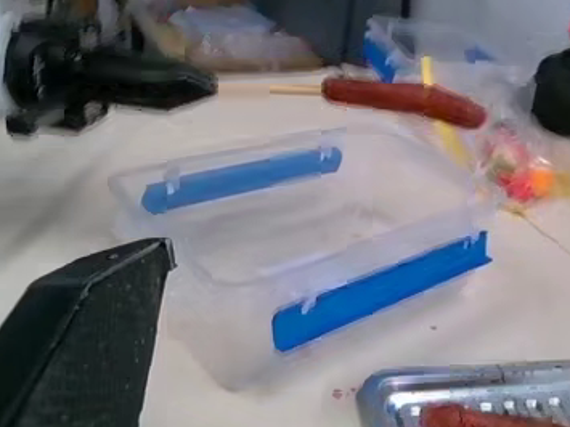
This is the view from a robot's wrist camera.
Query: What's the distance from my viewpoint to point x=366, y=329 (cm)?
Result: 36.1
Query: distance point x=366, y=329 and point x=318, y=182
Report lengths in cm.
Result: 13.6
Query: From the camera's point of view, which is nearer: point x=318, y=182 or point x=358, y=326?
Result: point x=358, y=326
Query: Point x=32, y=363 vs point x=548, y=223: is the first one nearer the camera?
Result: Yes.
